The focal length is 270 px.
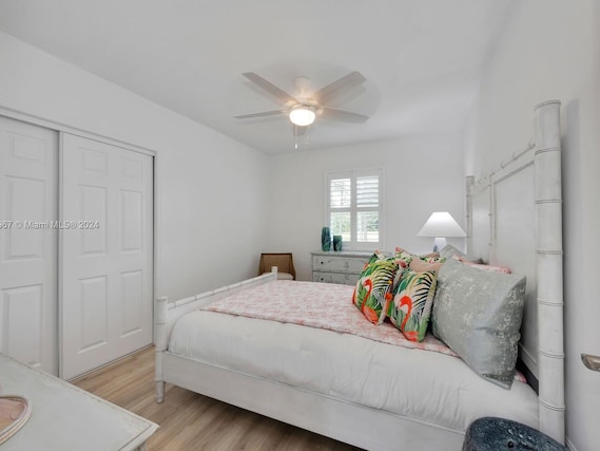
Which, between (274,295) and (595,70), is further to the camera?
(274,295)

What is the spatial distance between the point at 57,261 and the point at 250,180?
2630 millimetres

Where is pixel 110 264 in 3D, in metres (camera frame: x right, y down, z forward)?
(-1.72, 0.35, 2.51)

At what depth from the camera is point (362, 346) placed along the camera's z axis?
143 centimetres

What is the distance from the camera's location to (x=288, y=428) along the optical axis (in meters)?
1.70

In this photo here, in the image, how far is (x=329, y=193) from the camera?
4.38m

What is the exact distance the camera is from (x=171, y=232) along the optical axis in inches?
119

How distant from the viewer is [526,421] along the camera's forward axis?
3.47 ft

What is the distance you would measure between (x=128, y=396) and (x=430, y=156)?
4.12m

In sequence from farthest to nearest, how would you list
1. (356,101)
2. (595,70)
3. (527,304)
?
(356,101) > (527,304) > (595,70)

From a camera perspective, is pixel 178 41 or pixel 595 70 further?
pixel 178 41

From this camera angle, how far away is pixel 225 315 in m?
1.87

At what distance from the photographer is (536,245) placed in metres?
1.06

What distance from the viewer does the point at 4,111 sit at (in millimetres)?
1886

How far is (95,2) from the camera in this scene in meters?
1.60

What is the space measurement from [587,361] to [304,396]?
1.22m

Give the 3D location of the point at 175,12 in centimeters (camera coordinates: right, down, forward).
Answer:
(-75, -129, 167)

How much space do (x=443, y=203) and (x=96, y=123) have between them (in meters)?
3.94

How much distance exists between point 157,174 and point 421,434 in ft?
9.85

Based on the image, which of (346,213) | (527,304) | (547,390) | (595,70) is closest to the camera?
(595,70)

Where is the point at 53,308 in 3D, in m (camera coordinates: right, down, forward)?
(-1.92, 0.65, 2.16)

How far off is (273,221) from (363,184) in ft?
5.44

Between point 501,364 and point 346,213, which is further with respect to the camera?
point 346,213
